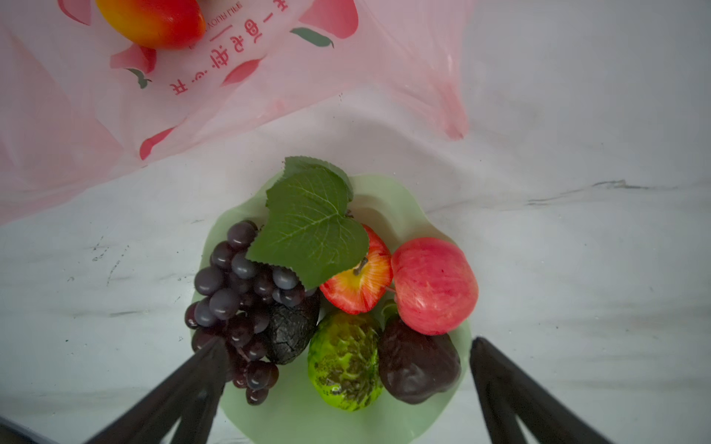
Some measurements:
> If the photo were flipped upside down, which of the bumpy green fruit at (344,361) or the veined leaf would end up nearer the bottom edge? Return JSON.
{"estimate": "the veined leaf"}
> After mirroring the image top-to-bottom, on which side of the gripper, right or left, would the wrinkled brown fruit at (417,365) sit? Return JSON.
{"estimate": "right"}
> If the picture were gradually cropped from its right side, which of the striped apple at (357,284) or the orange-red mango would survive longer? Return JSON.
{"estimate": "the orange-red mango"}
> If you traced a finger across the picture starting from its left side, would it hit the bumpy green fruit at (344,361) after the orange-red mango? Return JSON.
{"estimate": "yes"}
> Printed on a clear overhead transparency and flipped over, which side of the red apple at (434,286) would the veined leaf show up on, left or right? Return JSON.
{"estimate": "right"}
